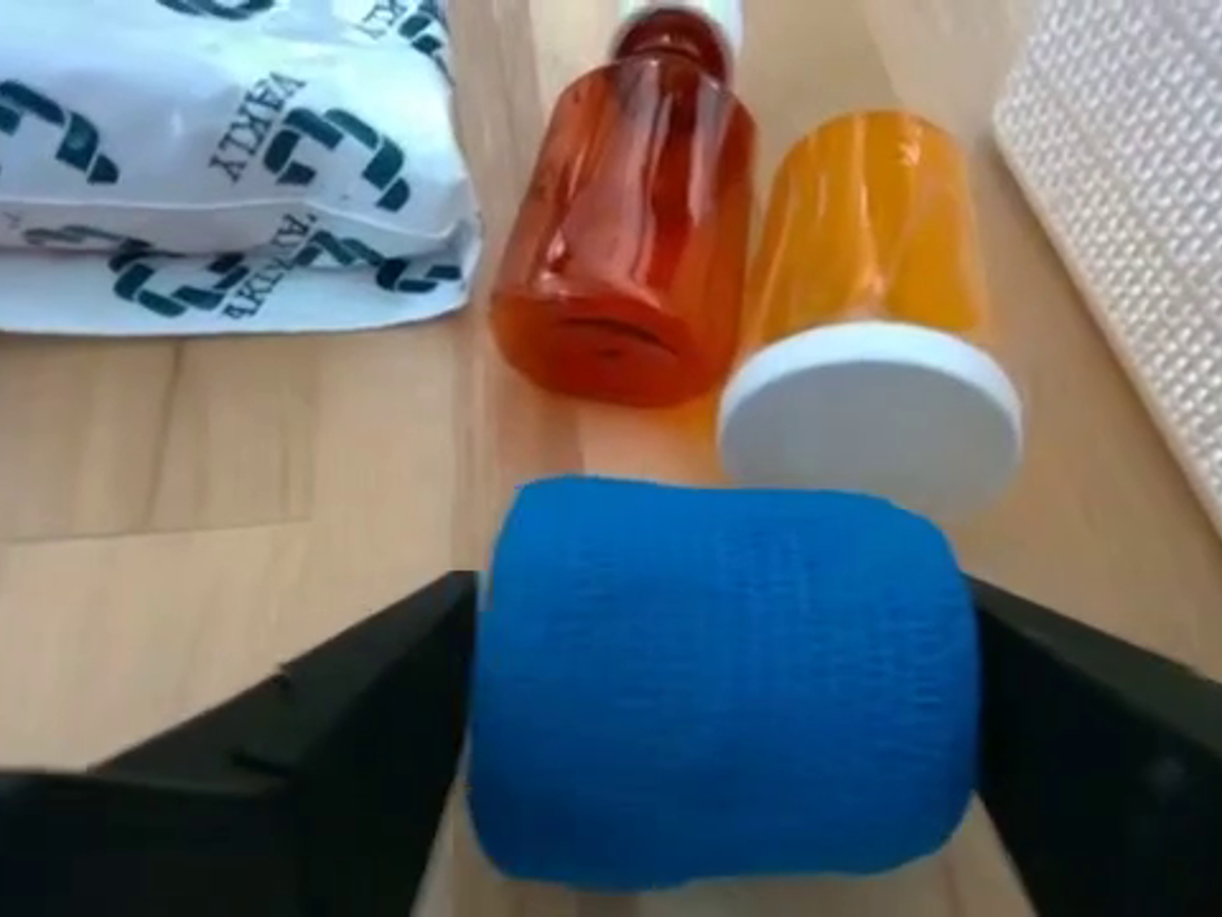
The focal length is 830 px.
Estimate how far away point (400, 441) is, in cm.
14.6
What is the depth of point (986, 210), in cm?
19.3
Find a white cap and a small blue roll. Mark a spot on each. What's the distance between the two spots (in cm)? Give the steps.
White cap: at (866, 408), depth ≈ 11.8 cm
Small blue roll: at (726, 709), depth ≈ 7.9 cm
Offset in the image plane ≈ 4.0 cm
Depth offset = 11.8 - 7.9 = 3.9 cm
Total distance = √(offset in the image plane² + depth offset²) = √(4.0² + 3.9²) = 5.6 cm
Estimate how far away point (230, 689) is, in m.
0.12
